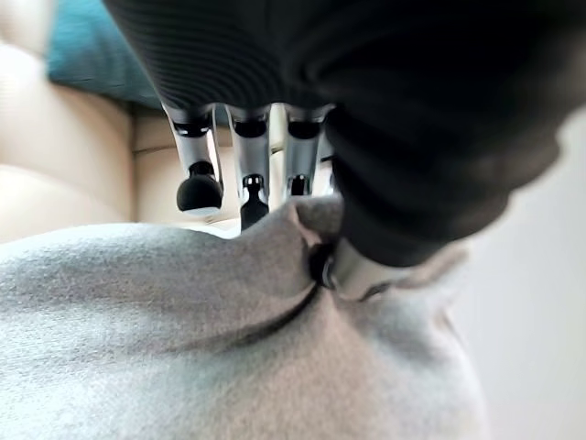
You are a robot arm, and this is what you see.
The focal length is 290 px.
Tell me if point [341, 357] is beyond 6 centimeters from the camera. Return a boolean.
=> true
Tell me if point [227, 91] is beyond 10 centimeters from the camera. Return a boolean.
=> false
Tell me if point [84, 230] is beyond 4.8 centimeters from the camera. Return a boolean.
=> true
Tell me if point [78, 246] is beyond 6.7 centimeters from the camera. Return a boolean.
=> true
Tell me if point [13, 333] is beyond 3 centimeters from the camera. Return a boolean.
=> true
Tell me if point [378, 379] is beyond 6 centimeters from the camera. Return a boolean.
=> true
